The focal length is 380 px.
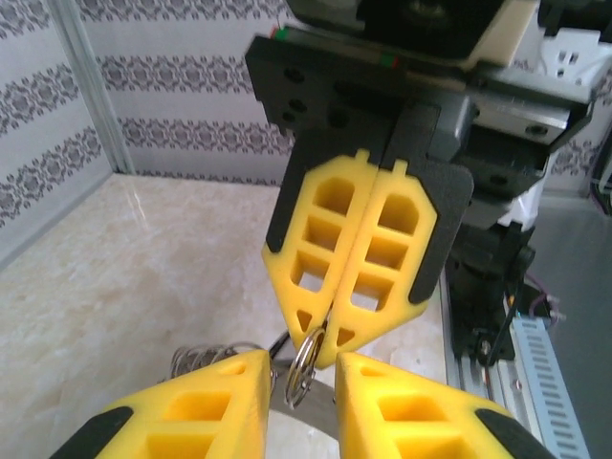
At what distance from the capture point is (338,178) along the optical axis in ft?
0.364

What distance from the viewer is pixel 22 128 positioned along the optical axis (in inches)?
26.94

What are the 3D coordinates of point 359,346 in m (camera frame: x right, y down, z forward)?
(0.017, 0.033, 0.110)

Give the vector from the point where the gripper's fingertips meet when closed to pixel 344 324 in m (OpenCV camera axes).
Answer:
(0.012, -0.007, 0.016)

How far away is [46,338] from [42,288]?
0.111 meters

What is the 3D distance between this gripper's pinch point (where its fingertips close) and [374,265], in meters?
0.036

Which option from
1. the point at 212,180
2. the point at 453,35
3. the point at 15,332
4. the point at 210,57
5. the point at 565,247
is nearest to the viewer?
the point at 453,35

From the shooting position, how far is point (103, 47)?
75.8cm

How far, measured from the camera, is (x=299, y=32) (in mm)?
117

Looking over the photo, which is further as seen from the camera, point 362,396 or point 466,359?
point 466,359

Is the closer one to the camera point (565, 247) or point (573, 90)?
point (573, 90)

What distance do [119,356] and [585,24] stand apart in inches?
24.61

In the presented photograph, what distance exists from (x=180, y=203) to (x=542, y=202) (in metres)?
0.698

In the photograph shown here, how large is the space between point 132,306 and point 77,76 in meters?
0.541

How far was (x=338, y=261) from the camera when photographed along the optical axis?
11.0 centimetres

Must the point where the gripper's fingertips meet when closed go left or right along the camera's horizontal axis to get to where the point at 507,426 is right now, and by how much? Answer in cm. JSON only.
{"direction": "right", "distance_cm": 3.3}

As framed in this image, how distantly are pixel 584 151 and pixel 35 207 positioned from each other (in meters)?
1.028

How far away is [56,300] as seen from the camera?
0.563m

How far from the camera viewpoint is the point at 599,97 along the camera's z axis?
1.996 ft

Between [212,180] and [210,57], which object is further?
[212,180]

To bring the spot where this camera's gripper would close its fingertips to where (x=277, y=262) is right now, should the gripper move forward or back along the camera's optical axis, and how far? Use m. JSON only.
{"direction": "forward", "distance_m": 0.020}

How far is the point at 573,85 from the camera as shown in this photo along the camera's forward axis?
0.354 ft

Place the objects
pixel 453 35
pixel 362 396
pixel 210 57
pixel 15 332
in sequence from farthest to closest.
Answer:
pixel 210 57 → pixel 15 332 → pixel 453 35 → pixel 362 396

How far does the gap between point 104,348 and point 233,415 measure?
1.676 ft

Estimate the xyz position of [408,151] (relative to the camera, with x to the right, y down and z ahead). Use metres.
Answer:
(0.031, -0.023, 0.106)

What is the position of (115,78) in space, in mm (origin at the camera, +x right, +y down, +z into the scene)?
(-395, -329, 798)

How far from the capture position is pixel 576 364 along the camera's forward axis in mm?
442
